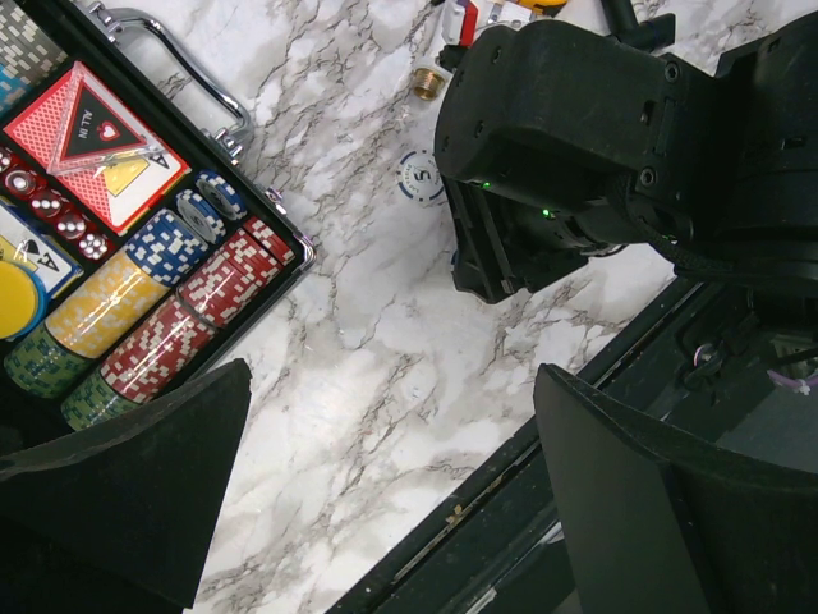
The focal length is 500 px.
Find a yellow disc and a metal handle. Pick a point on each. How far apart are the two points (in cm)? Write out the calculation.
Yellow disc: pixel (18, 291), depth ≈ 31.2 cm
Metal handle: pixel (115, 22), depth ≈ 31.8 cm
Gap across the image ≈ 18.2 cm
Depth gap = 31.8 − 31.2 = 0.6 cm
Straight-line distance = √(gap across the image² + depth gap²) = √(18.2² + 0.6²) = 18.2 cm
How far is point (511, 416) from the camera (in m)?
0.432
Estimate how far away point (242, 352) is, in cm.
38.1
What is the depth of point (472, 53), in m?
0.197
